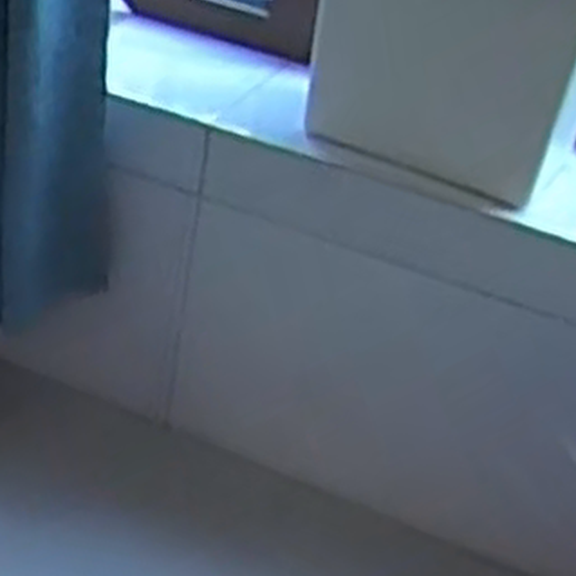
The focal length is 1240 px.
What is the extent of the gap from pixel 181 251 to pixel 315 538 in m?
0.414

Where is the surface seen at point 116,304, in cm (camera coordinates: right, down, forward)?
(-18.0, 1.7, 129.7)

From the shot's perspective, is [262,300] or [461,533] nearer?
[262,300]

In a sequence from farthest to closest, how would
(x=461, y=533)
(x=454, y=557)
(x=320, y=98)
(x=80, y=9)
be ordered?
(x=461, y=533) → (x=454, y=557) → (x=320, y=98) → (x=80, y=9)

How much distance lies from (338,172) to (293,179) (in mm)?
54

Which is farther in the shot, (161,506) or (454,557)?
(161,506)

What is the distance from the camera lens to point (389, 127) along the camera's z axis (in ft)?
3.758

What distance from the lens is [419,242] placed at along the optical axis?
3.796 ft

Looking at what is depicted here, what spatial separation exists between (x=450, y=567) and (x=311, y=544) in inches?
8.05

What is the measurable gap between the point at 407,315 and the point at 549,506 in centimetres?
31.9

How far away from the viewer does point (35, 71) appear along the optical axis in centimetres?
102.3

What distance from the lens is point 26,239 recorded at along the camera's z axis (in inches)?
42.81

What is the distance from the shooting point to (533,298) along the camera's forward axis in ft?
3.731

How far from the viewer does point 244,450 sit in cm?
138.7

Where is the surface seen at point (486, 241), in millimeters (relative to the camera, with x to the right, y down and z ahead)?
(172, -41, 1103)

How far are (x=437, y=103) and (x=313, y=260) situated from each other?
0.709 feet

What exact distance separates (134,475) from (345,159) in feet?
1.783

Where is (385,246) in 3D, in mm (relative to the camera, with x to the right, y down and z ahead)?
(91, -39, 1186)

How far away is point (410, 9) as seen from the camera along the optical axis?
1104 millimetres

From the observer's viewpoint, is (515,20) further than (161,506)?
No

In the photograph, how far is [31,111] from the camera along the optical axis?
1037 millimetres

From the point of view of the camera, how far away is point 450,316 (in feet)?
4.068

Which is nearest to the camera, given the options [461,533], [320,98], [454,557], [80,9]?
[80,9]
